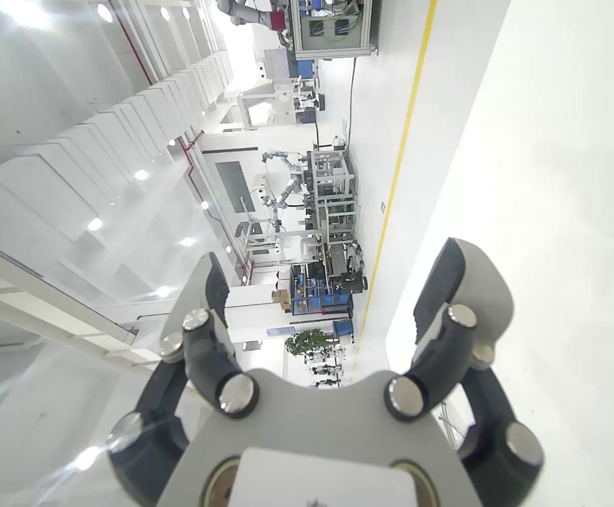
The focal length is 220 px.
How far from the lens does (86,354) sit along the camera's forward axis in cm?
449.4

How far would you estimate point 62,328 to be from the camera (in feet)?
14.144

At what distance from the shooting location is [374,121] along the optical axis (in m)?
2.653

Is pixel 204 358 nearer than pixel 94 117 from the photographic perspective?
Yes

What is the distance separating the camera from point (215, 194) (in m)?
6.446

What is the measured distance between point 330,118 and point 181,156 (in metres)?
3.784

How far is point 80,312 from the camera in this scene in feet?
13.748

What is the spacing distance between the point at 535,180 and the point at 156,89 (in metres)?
5.462

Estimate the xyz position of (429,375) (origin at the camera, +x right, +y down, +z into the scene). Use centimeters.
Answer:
(3.4, 3.3, 6.1)

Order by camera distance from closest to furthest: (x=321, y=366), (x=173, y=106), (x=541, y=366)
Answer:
(x=541, y=366) → (x=173, y=106) → (x=321, y=366)

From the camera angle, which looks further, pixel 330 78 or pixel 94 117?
pixel 330 78

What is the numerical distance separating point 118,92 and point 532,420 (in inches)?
238.98

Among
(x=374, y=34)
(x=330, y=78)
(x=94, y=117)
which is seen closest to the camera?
(x=374, y=34)

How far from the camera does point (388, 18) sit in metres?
1.906

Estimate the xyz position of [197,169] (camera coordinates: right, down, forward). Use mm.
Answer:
(-2812, -2209, 5775)

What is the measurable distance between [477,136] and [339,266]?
4564 mm

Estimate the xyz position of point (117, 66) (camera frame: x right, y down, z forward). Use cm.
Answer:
(-331.7, -330.8, 392.1)

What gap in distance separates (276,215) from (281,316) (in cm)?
271.7

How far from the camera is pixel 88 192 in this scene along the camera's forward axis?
10.961ft

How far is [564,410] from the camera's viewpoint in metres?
0.197

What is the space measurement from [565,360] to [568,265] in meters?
0.088

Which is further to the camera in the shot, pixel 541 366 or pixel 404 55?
pixel 404 55

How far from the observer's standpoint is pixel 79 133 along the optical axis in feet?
9.989
